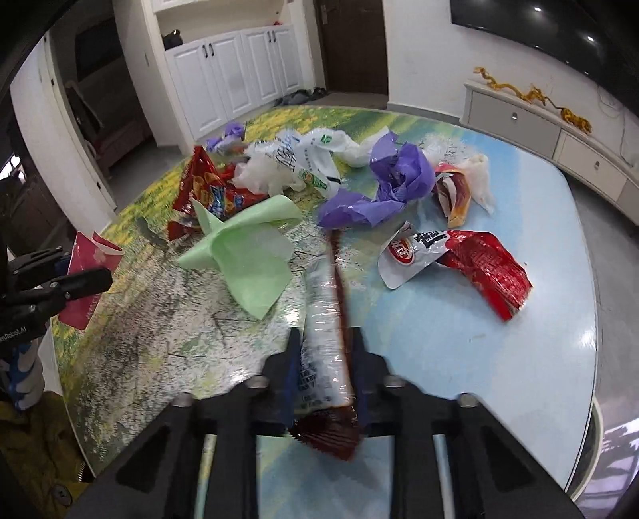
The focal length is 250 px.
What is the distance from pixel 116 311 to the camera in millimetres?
167

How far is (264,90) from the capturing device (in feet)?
6.019

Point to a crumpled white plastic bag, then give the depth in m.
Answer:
[295, 160], 0.181 m

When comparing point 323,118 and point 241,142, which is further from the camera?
point 323,118

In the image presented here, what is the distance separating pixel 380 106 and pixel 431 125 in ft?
6.086

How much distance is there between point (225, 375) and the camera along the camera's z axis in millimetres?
127

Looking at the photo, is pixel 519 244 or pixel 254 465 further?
pixel 519 244

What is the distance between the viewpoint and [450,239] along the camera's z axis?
5.27 inches

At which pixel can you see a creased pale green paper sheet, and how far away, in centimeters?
(244, 255), 15.1 centimeters

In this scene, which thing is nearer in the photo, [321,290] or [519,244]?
[321,290]

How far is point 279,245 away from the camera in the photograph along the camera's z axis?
0.538 feet

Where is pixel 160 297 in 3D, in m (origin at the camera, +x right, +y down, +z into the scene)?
(-0.135, 0.021, 0.170)

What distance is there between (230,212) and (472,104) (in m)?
1.520

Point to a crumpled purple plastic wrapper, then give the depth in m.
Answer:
[395,179], 0.156 m

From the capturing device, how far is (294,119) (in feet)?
1.226

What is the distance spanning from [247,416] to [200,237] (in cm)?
18.7

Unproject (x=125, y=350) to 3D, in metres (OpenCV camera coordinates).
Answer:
(-0.160, 0.063, 0.142)

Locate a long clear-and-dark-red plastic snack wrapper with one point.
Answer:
[325,319]

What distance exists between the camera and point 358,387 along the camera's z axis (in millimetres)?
80

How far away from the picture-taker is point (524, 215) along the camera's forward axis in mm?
173

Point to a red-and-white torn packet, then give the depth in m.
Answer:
(459, 259), 0.135 m

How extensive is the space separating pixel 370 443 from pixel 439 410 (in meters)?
0.055
